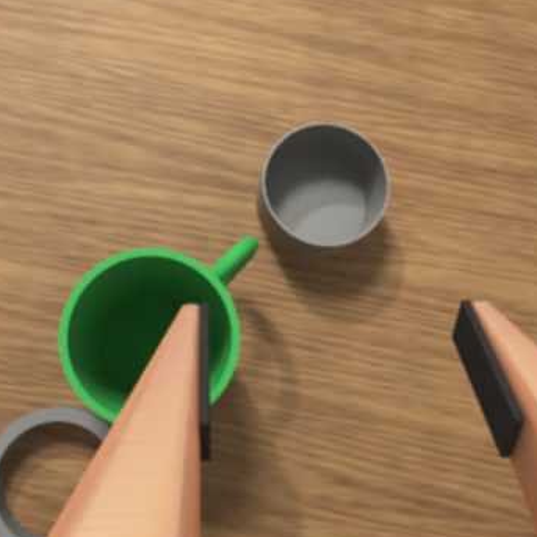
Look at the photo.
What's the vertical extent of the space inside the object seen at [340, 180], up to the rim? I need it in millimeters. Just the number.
48

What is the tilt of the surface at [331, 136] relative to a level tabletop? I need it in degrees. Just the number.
89

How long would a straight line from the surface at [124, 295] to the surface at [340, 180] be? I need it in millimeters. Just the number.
174

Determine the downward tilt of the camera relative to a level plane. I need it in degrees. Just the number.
78

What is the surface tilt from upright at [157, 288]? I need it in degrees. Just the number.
8

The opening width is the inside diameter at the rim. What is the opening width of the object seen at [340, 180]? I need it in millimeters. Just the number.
79

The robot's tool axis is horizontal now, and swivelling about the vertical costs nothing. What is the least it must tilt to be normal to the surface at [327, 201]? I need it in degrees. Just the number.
90

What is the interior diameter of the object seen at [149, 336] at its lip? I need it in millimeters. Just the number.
84

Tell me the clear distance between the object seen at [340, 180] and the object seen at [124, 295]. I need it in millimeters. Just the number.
23

